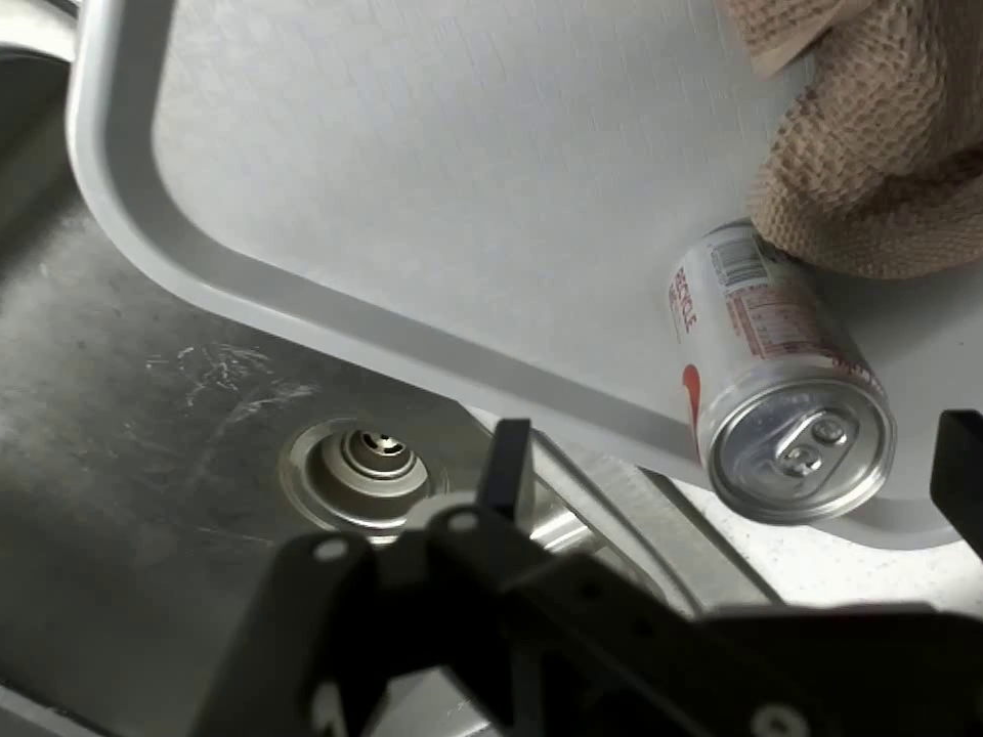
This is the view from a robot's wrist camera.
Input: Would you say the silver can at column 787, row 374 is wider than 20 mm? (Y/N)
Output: Y
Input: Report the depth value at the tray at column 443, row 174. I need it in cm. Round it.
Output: 27 cm
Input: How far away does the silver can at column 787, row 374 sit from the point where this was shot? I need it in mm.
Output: 203 mm
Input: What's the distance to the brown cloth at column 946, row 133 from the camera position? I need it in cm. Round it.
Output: 23 cm
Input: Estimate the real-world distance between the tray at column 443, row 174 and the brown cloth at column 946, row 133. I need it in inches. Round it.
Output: 7 in
